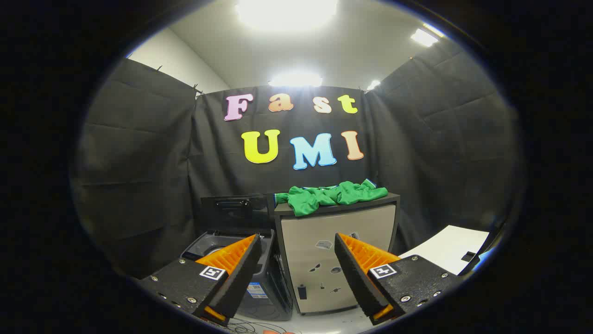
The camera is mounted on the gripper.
camera range to the spot at pixel 413,170 - 0.896 metres
estimated depth of the crumpled bright green cloth garment @ 331,195 - 0.439 metres
depth of the boxy beige-fronted cabinet @ 305,250 - 0.403 metres
direct distance the boxy beige-fronted cabinet @ 305,250–the crumpled bright green cloth garment @ 331,195 - 0.208 metres
the spot at pixel 220,192 to the spot at pixel 380,229 depth separation - 0.658 metres
the spot at pixel 413,170 / the spot at pixel 220,192 distance - 1.476 metres
